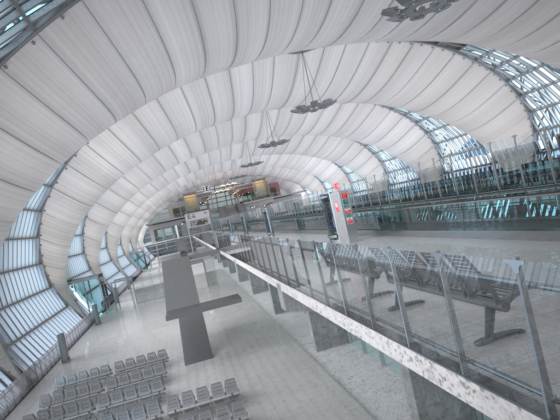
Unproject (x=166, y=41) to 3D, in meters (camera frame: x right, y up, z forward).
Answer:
(-5.80, 8.63, 24.80)

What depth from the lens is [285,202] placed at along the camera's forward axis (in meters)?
37.7

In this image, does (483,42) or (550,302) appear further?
(483,42)

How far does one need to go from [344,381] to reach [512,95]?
135ft

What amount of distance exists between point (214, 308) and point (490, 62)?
3667 cm

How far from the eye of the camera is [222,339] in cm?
2792

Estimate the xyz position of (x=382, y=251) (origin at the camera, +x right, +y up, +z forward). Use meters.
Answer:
(1.08, -0.44, 5.12)

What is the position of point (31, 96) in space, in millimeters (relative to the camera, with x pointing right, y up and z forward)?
(-11554, 5287, 22594)

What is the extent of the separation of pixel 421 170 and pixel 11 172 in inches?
793

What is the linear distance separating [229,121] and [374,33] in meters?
30.1

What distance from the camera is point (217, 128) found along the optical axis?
60.5 metres

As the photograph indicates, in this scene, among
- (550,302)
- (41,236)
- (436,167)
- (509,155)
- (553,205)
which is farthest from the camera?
(41,236)

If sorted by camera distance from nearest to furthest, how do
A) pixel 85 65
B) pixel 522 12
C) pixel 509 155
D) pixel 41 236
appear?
pixel 509 155 → pixel 85 65 → pixel 522 12 → pixel 41 236

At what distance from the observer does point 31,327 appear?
33.8 m

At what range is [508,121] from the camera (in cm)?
5074

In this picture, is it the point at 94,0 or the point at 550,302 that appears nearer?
the point at 550,302

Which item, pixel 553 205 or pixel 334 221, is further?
pixel 334 221

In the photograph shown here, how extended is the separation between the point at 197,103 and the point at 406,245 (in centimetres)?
3297

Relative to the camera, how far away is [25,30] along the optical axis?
66.7 ft

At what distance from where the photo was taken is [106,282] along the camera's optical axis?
50712mm

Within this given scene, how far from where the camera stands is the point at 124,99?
88.7 feet

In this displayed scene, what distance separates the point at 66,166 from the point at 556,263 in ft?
127

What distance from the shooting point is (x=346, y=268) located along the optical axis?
6.41 m
